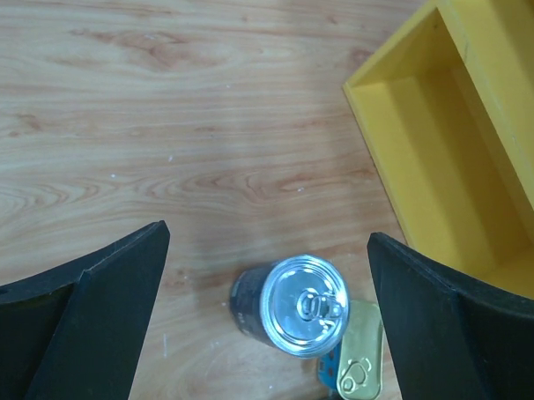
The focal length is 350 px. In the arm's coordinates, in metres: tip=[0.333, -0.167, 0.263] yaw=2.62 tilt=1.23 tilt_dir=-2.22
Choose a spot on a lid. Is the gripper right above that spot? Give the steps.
Lid: pixel (303, 300)
Spot straight below the gripper: (191, 277)
Gap right in the picture ~ 0.084 m
Gap up in the picture ~ -0.023 m
Picture right, in the arm's axes = (cos(yaw), sin(yaw)) = (cos(2.62), sin(2.62)) = (-0.867, 0.498)
Picture up, in the arm's axes = (-sin(yaw), cos(yaw)) = (-0.498, -0.867)
Move = gap right * picture right + gap up * picture up = 0.084 * (-0.867, 0.498) + (-0.023) * (-0.498, -0.867) = (-0.061, 0.062) m
New position = tip + move = (0.333, -0.167) + (-0.061, 0.062) = (0.272, -0.105) m
Length of the move = sqrt((-0.061)**2 + 0.062**2) = 0.087 m
Lined up (within 0.02 m)? 0.087 >= 0.02, so no
